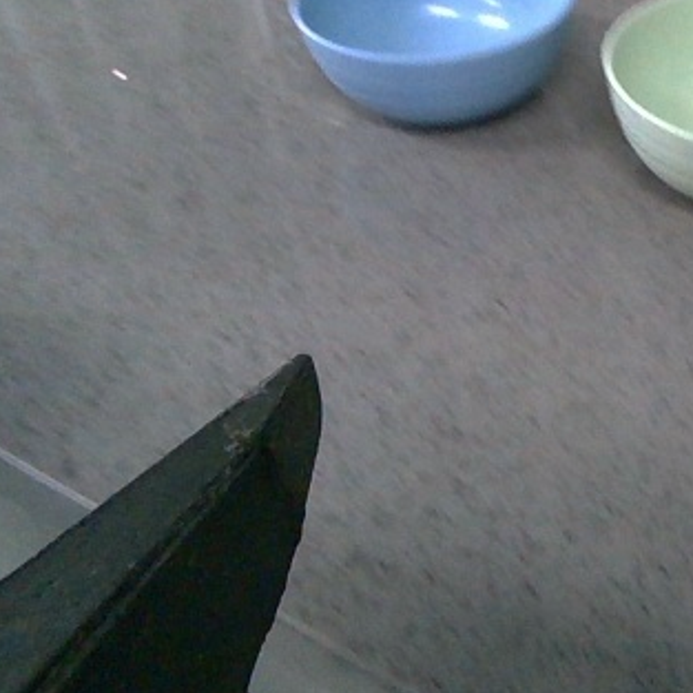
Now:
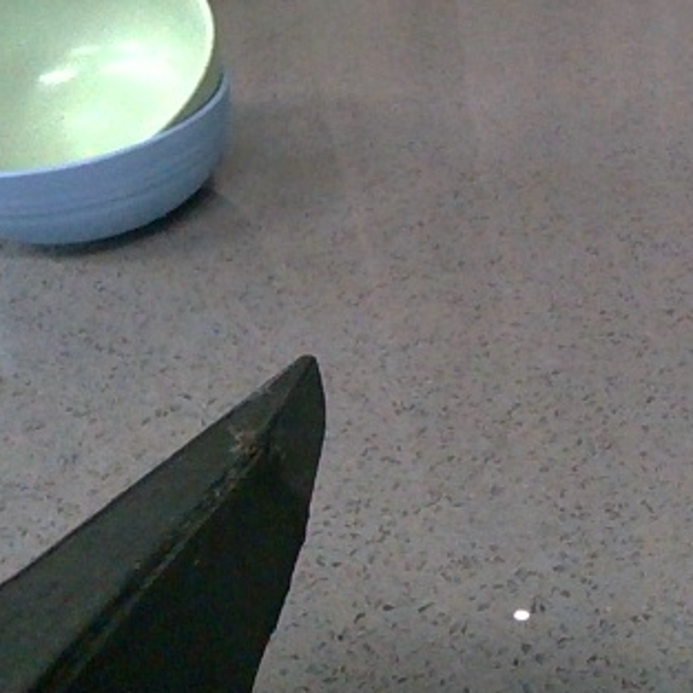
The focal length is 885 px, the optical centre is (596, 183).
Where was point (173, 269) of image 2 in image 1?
[498, 169]
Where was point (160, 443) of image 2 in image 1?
[477, 345]
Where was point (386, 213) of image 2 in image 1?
out of view
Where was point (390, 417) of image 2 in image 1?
[684, 376]
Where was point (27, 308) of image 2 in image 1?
[374, 180]
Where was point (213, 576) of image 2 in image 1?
on the gripper
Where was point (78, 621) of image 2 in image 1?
on the gripper
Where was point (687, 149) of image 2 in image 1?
out of view
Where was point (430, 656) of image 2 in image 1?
out of view
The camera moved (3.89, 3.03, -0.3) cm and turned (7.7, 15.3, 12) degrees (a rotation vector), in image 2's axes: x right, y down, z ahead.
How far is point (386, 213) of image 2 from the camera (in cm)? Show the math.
Same point in image 1: out of view, so can't triangulate
Depth ≈ 42.3 cm
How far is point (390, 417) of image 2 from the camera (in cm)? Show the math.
Same point in image 1: (684, 376)
Lens distortion: small
Corrected for the turn = (684, 376) rotated by (-7.7, -15.3, -12) degrees = (499, 507)
Disparity in x = 499 − 390 = 109 px
Pixels from centre = 499 − 596 = -97 px
Depth = (focal length × move right − pixels from centre × move ahead) / disparity = (885 × 3.89 − (-97) × (-0.3)) / 109 = (3442.65 − 29.1) / 109 = 3413.55 / 109 = 31.3 cm
